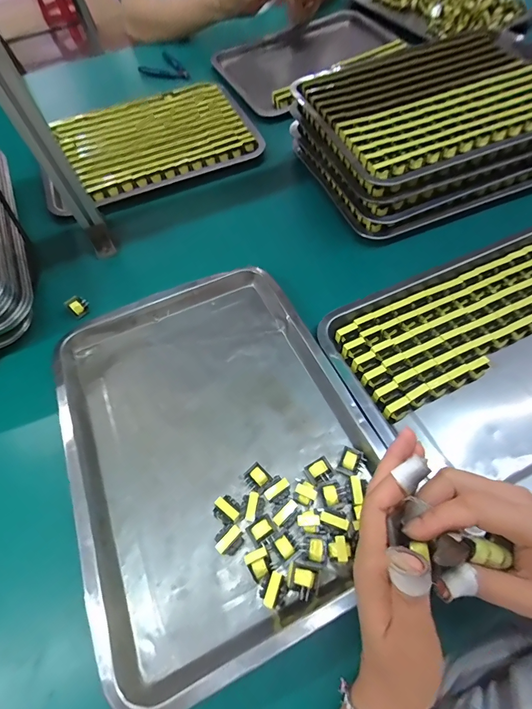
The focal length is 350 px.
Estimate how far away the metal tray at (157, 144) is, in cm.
64.4
